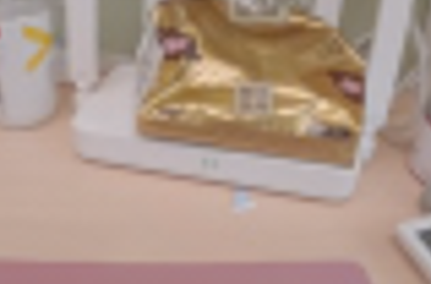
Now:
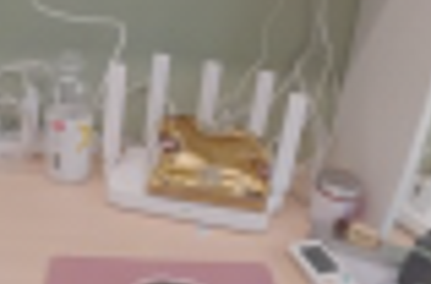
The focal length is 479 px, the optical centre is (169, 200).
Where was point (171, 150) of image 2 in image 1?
[181, 56]
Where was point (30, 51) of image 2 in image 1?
out of view
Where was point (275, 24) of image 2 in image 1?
out of view
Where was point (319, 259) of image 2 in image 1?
out of view
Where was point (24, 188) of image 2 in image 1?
out of view
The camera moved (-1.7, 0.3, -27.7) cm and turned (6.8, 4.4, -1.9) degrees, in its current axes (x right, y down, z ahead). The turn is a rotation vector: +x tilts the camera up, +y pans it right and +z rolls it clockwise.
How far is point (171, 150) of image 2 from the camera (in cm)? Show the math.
Same point in image 1: (181, 56)
Lens distortion: too large to triangulate
Depth by eye ~ 61.5 cm
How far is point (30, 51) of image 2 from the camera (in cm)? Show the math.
Same point in image 1: out of view, so can't triangulate
Depth by eye ~ 70.9 cm
